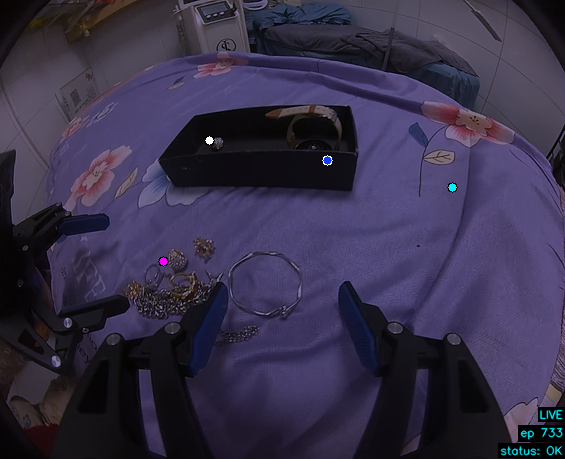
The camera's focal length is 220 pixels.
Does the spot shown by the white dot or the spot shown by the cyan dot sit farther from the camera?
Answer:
The spot shown by the white dot
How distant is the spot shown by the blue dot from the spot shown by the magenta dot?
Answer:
164 mm
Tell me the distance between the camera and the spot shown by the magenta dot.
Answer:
170 mm
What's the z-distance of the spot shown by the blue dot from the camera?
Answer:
165 mm
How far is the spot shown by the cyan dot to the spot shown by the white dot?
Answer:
297 mm
